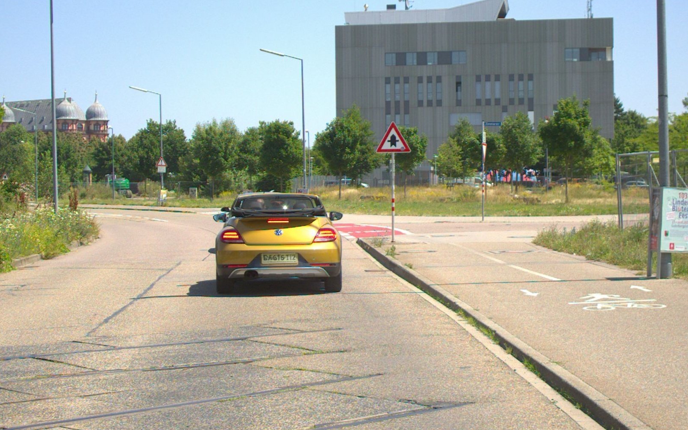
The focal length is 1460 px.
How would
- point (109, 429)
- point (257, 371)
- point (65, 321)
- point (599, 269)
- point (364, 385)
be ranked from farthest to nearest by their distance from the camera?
point (599, 269)
point (65, 321)
point (257, 371)
point (364, 385)
point (109, 429)

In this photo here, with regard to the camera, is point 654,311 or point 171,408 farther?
point 654,311

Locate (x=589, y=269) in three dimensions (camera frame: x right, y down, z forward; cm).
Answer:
(394, 87, 2359)

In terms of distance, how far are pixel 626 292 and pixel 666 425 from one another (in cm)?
981

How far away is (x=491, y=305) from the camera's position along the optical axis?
17.4 meters

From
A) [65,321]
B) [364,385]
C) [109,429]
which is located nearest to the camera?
[109,429]

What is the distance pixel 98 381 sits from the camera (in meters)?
11.7

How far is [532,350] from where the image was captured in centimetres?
1277

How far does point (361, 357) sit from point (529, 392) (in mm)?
2814

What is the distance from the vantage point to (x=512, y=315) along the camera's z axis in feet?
53.1

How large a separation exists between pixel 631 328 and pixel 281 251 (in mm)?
6326

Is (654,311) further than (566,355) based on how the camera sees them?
Yes

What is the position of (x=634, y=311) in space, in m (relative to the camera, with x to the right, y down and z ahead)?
(3.17, 1.04, 16.03)

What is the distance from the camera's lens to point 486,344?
13.9 meters

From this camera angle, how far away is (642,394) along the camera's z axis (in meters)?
10.0

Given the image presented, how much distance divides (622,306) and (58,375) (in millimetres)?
7215

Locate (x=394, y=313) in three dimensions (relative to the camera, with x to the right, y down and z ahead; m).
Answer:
(0.60, 1.16, 17.29)

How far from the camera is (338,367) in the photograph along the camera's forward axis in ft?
40.4

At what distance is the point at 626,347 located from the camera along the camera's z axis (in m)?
12.8

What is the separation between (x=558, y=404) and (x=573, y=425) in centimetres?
92

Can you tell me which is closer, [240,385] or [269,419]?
[269,419]

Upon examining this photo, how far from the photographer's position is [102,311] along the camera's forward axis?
18427 millimetres

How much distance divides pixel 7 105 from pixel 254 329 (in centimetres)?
3585
